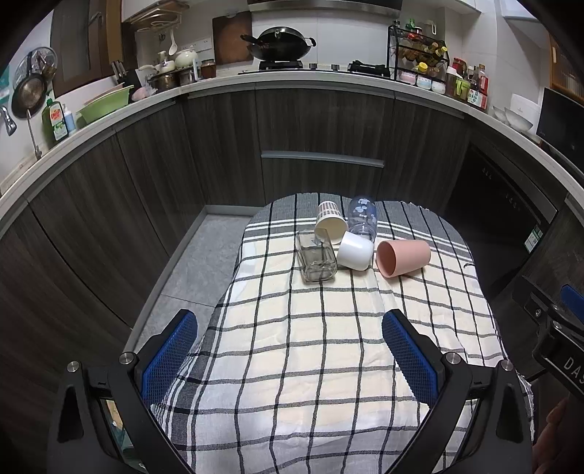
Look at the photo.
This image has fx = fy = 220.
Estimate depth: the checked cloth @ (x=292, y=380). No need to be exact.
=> 30 cm
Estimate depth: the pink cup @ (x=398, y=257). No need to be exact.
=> 39 cm
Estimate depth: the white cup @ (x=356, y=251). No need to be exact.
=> 41 cm
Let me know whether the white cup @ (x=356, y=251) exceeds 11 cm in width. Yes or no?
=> No
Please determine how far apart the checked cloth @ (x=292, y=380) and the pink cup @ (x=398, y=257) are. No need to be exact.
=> 29 cm
